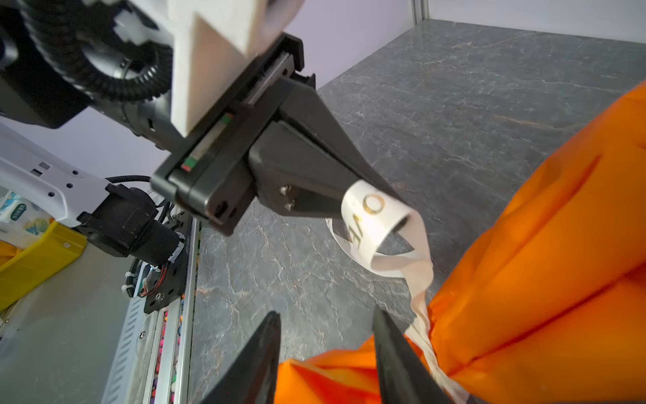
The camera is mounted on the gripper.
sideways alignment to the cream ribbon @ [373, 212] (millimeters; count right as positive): 21
